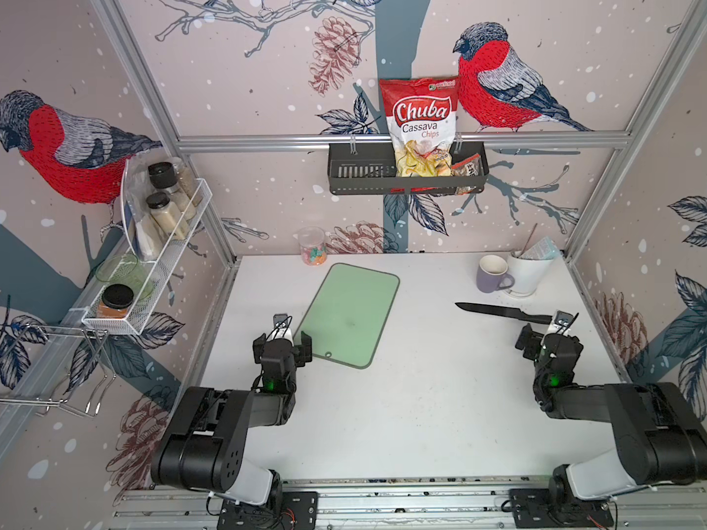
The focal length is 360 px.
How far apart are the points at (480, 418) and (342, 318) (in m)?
0.460
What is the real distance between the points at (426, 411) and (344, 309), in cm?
38.3
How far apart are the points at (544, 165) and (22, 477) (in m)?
1.338
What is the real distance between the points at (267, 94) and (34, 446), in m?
0.849
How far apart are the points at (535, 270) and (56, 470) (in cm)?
114.9
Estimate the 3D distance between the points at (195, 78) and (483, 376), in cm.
102.3
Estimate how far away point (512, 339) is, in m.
1.024
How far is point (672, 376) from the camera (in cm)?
84.6
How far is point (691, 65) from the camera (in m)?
0.789
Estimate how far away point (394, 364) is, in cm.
96.6
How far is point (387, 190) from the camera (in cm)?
92.0
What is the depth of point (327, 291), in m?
1.133
